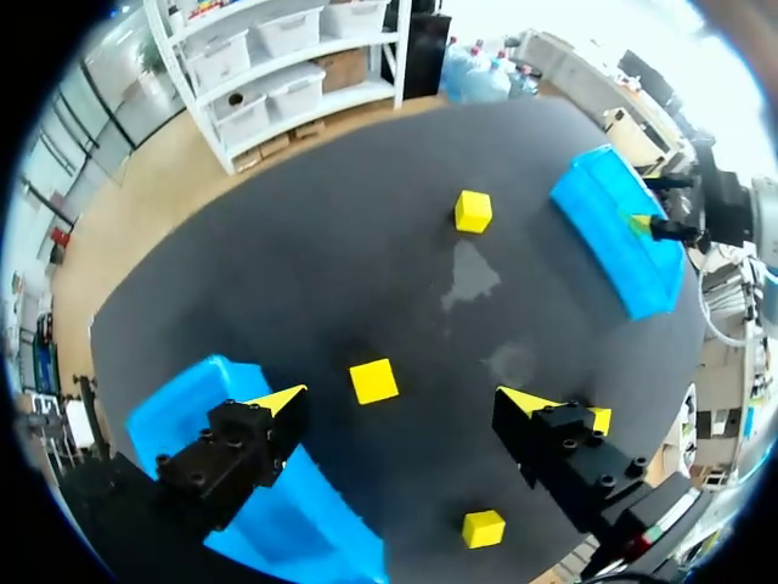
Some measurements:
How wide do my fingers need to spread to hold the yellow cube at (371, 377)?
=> 32 millimetres
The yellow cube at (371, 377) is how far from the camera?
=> 189 millimetres
